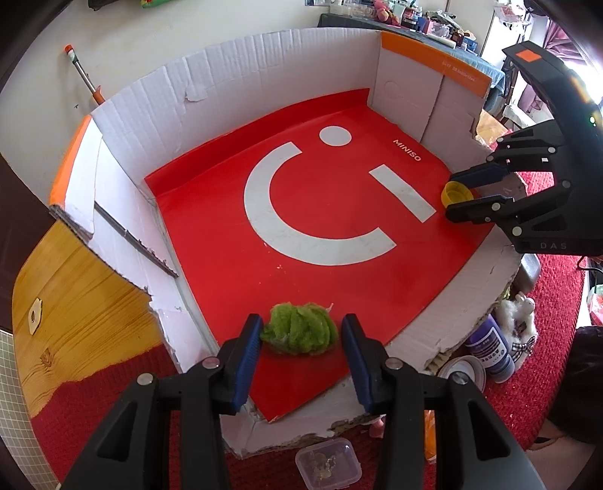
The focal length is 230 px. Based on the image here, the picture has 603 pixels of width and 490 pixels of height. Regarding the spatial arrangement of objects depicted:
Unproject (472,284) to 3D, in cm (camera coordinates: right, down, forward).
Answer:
(10.6, 1.4, 11.5)

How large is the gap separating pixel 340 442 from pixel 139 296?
0.553ft

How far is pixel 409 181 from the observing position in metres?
0.18

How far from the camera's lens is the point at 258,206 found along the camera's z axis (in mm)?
166

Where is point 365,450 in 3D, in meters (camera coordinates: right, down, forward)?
(0.039, 0.115, 0.101)

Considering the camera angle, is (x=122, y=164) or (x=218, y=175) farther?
(x=218, y=175)

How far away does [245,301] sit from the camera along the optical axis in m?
0.14

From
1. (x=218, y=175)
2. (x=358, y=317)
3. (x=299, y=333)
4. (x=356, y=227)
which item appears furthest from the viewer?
(x=218, y=175)

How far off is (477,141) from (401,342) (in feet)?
0.62

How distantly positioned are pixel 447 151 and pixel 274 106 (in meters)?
0.17

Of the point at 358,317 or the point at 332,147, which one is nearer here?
the point at 358,317

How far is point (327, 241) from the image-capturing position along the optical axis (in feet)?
0.50

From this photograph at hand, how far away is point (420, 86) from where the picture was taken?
15.5cm

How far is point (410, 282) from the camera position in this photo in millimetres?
139

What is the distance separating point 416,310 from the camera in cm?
13.1

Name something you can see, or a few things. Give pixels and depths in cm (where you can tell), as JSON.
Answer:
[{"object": "small clear plastic case", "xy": [326, 464]}, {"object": "fuzzy green ball", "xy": [300, 334], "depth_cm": 10.7}, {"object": "white plush toy", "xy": [516, 313]}, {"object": "open cardboard box", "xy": [234, 75], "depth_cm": 13.0}, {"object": "purple bottle", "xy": [490, 351], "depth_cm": 10.2}, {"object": "lid", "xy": [456, 194], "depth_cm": 15.4}]

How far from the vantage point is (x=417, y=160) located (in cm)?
18.8
